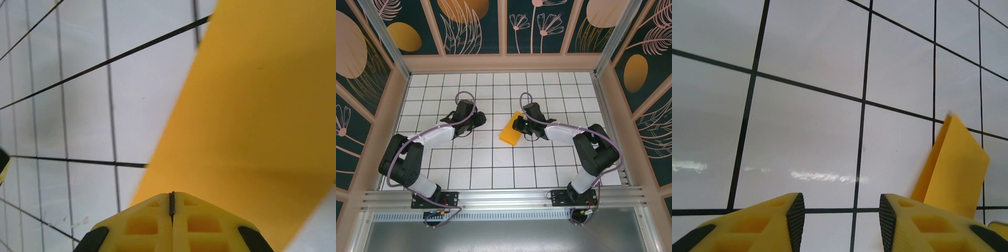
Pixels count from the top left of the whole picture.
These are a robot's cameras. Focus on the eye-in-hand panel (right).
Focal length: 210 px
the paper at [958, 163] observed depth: 10.1 inches
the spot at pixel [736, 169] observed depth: 5.7 inches
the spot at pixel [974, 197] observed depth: 10.4 inches
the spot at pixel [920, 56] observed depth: 9.7 inches
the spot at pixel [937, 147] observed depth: 9.5 inches
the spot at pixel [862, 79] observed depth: 8.0 inches
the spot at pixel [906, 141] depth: 8.6 inches
